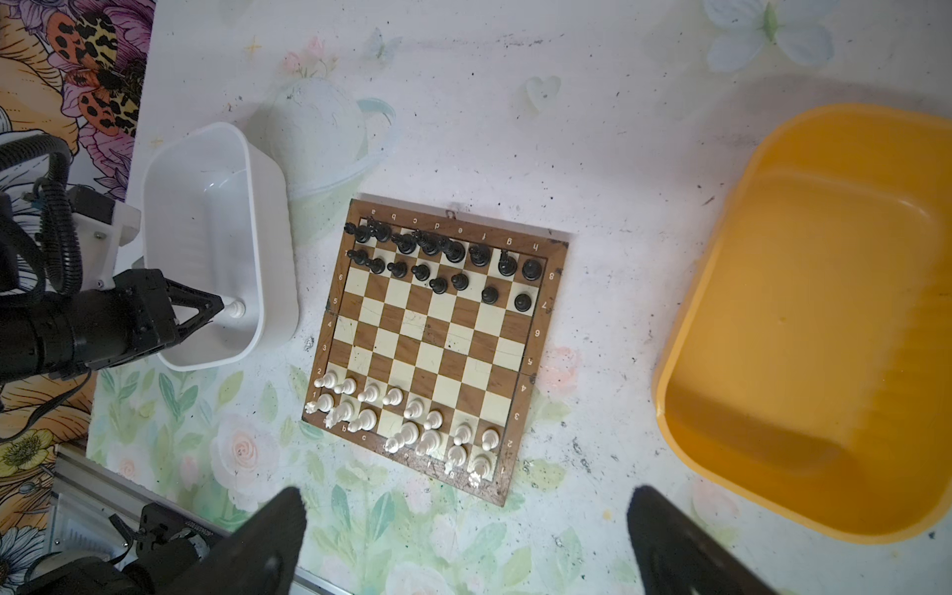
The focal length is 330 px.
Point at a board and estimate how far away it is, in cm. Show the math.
Pixel: (437, 334)
Edge pixels: (323, 318), (537, 370)
Span in the image = √((537 − 323)² + (370 − 318)²) = 220 px
True span ≈ 23.8 cm
Depth = focal length × true span ÷ span in the image = 330 × 23.8 ÷ 220 = 35.7 cm
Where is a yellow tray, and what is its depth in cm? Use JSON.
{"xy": [824, 309], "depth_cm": 26.1}
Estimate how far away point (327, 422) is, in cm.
33.4
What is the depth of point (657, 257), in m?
0.298
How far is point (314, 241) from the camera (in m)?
0.399
